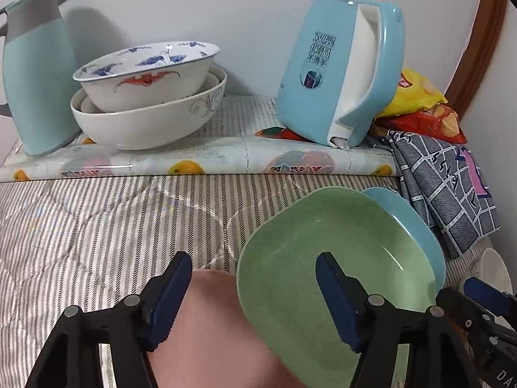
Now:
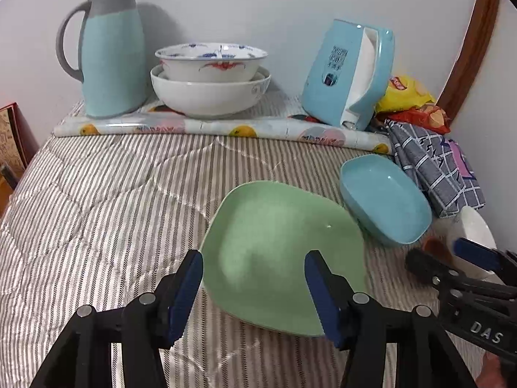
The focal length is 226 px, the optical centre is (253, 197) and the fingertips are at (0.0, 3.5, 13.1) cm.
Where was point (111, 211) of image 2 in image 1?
[37, 291]
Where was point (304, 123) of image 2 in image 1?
[275, 146]
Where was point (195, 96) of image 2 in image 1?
[118, 127]
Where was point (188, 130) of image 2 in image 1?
[116, 173]
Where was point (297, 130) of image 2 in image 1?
[264, 160]
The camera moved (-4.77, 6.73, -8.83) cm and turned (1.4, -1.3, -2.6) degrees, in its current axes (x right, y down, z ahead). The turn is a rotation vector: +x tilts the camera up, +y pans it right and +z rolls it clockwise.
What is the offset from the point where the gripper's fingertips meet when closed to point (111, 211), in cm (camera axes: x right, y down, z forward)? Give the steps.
Same point in image 1: (37, 291)
Lens distortion: too large to triangulate
Estimated depth: about 21.4 cm
Right of the camera: about -15.9 cm
Down from the camera: about 1.5 cm
From the fingertips = (right, down, depth) - fingertips = (-15.9, 1.5, 21.4) - (0.0, 3.5, 13.1) = (-15.9, -2.0, 8.3) cm
Is that point where the fingertips would close? no
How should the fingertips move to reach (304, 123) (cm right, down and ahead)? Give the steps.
Same point in image 1: (275, 146)
Lens distortion: too large to triangulate
Estimated depth: about 32.7 cm
Right of the camera: about 7.8 cm
Down from the camera: about -11.4 cm
From the fingertips = (right, down, depth) - fingertips = (7.8, -11.4, 32.7) - (0.0, 3.5, 13.1) = (7.8, -14.9, 19.6) cm
Is that point where the fingertips would close? no
